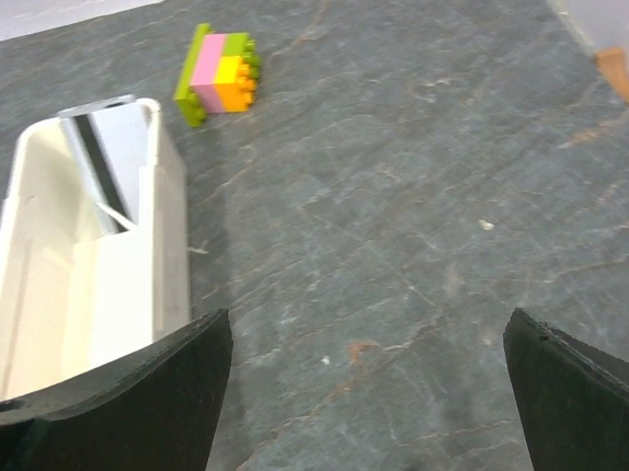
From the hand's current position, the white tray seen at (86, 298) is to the left.
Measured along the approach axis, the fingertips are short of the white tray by 10.6 cm.
